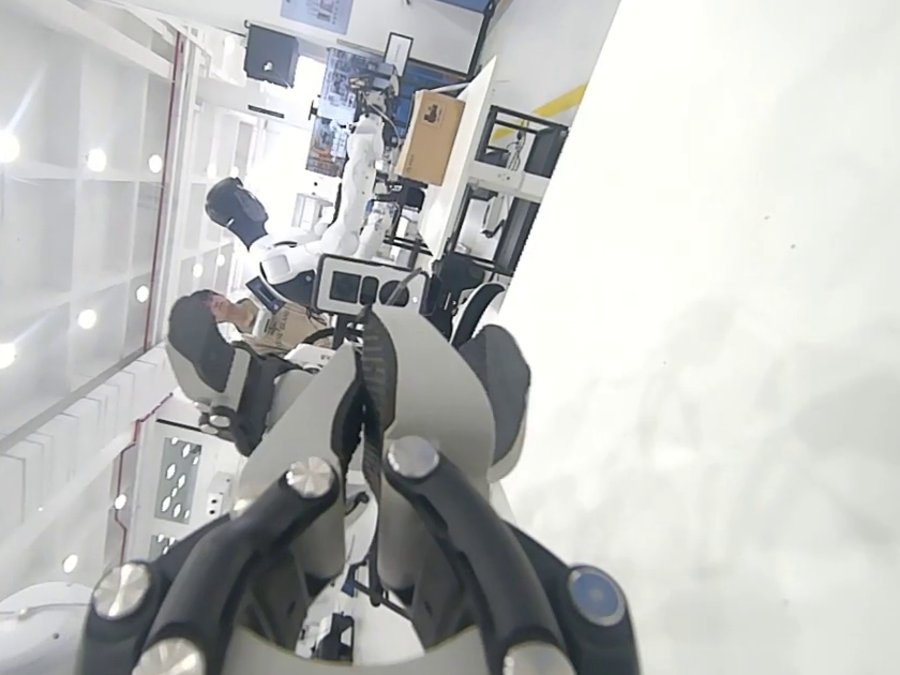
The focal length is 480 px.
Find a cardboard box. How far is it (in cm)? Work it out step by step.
Position in the image: (423, 158)
Edges: (417, 180), (442, 94)
Size in the image = sqrt((442 - 417)**2 + (180 - 94)**2) = 90 px
Real size ~ 29.8 cm
Depth = focal length * real size / size in the image = 480 * 29.8 / 90 = 158.9 cm
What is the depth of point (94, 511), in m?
5.176
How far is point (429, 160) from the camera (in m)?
1.715
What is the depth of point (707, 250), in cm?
28.2
